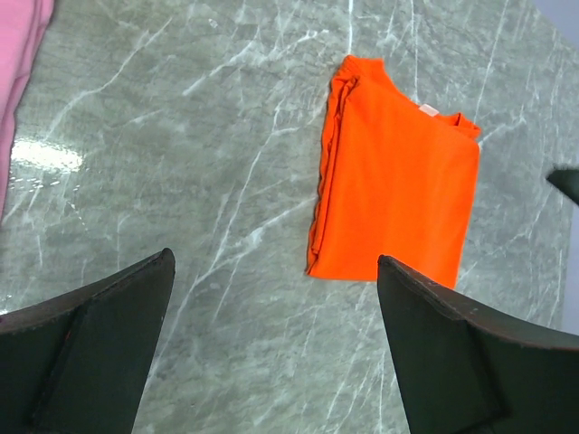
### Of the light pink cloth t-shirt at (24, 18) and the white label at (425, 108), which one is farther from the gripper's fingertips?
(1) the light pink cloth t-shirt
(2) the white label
(2) the white label

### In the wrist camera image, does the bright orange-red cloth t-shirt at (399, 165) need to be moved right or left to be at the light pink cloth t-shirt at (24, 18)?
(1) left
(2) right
(1) left

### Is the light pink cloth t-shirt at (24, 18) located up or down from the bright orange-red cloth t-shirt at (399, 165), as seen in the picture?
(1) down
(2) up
(2) up

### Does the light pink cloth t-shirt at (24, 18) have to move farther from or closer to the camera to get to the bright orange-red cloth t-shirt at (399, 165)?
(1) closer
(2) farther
(2) farther

